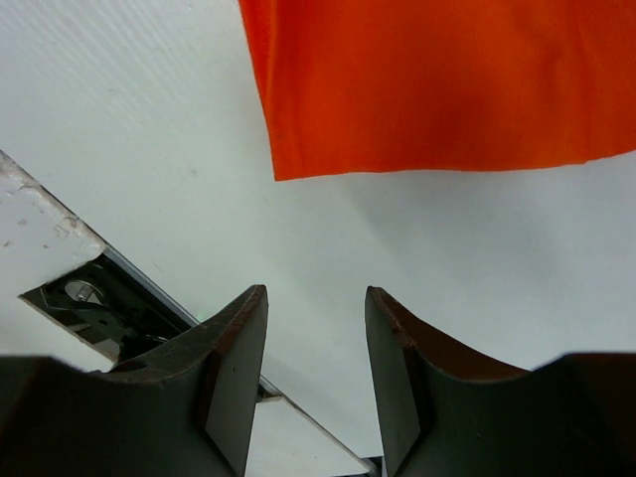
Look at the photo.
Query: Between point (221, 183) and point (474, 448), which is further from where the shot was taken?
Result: Point (221, 183)
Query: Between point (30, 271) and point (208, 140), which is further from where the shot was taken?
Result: Point (30, 271)
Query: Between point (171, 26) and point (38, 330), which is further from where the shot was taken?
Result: Point (38, 330)
